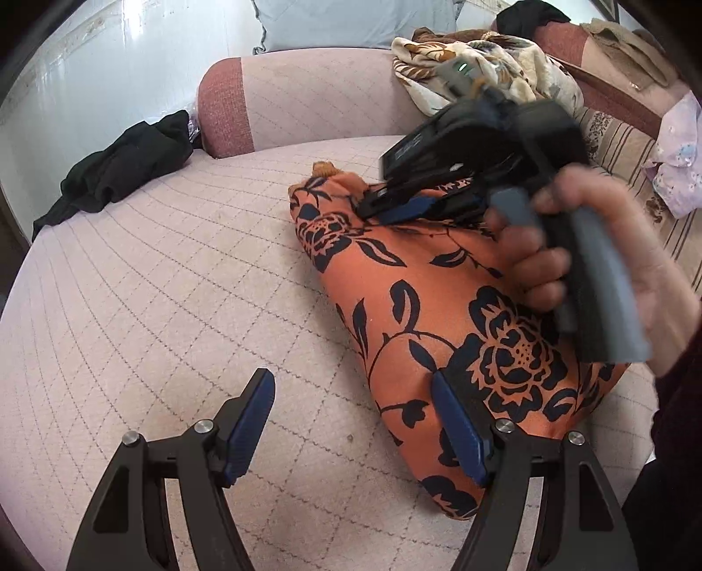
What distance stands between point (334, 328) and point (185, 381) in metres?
0.11

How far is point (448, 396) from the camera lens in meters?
0.09

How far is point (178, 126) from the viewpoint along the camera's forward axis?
34.4 centimetres

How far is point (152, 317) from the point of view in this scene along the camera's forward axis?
0.18 metres

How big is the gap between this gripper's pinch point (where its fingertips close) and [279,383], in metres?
0.06

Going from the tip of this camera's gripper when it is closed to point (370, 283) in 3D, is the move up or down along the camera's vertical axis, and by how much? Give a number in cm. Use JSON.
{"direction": "up", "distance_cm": 4.4}

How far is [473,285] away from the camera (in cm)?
14.1

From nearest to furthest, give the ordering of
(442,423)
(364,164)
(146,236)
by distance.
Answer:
1. (442,423)
2. (146,236)
3. (364,164)

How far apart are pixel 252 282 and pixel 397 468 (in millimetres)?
173

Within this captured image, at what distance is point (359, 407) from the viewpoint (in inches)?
5.98

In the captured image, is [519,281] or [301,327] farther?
[301,327]

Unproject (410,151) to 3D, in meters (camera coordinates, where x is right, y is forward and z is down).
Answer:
(0.032, 0.125, -0.080)

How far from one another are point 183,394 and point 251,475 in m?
0.07

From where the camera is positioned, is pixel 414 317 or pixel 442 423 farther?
pixel 414 317

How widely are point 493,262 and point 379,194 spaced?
91 mm

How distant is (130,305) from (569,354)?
1.093 ft

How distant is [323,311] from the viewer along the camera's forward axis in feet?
0.64

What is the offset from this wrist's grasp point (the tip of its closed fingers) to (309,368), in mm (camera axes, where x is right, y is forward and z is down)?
(-26, 37, 8)

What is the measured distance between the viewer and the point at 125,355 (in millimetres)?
157

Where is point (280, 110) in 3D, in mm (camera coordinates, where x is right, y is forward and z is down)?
(-133, 408, -364)

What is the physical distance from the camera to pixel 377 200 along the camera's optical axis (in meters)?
0.18

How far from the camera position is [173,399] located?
0.469ft

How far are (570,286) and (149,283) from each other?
31.4 cm

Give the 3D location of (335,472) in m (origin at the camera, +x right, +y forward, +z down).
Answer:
(-0.008, 0.126, 0.094)

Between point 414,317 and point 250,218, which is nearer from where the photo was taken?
point 414,317

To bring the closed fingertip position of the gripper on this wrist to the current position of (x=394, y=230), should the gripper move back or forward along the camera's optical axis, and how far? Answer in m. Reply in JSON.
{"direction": "forward", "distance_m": 0.049}

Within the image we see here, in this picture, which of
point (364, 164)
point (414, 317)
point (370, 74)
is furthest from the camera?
point (370, 74)
